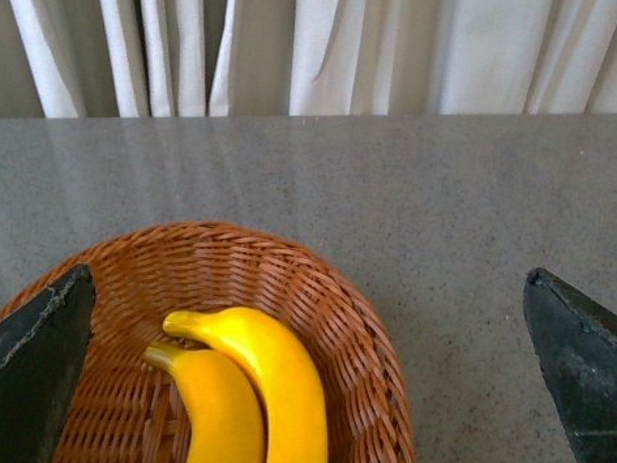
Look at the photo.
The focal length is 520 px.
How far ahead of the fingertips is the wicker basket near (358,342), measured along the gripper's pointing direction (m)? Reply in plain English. 0.130 m along the approach axis.
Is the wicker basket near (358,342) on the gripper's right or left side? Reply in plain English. Right, I think.
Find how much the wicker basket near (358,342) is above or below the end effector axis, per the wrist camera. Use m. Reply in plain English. A correction of 0.166 m down.
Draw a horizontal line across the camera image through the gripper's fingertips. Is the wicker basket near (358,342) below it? Yes.
